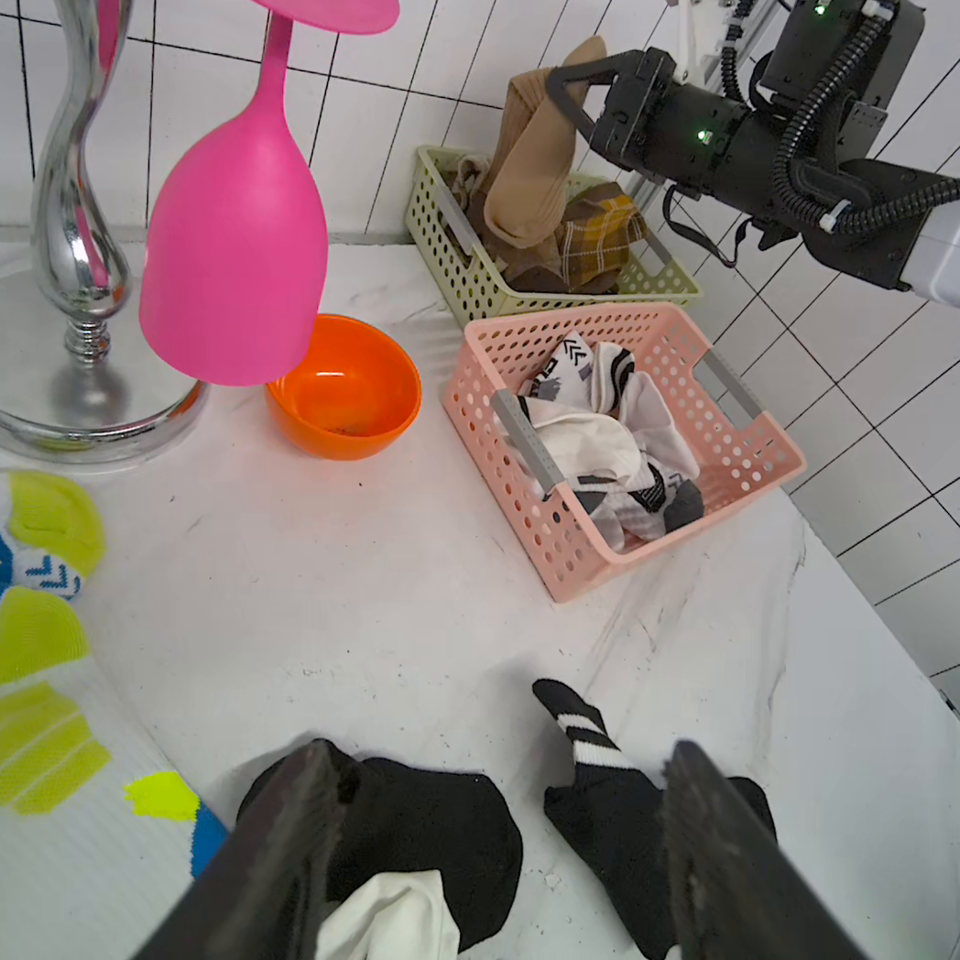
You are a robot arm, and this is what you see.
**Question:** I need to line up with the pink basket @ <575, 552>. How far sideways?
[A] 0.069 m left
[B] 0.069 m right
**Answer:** B

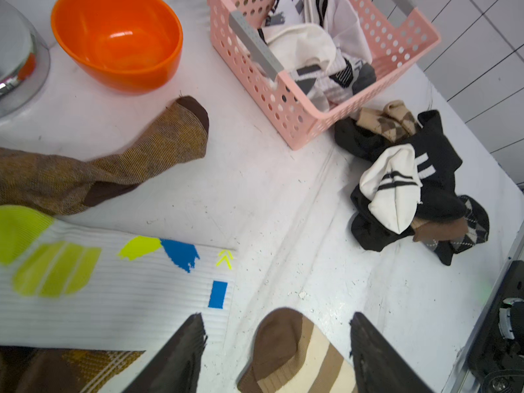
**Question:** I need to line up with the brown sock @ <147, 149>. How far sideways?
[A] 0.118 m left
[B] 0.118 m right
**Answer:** A

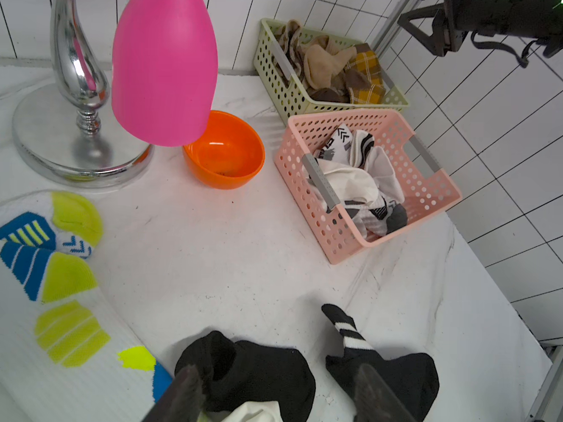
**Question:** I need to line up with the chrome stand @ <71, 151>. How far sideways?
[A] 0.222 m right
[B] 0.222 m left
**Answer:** B

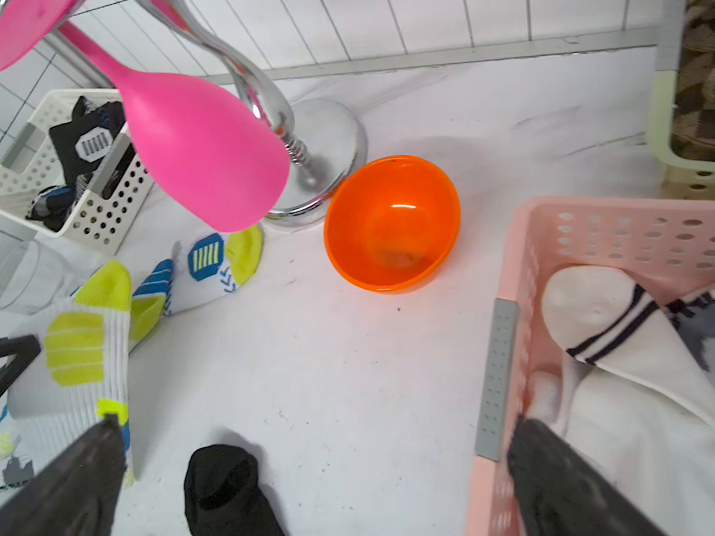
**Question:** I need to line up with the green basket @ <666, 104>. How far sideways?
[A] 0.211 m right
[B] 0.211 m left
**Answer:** A

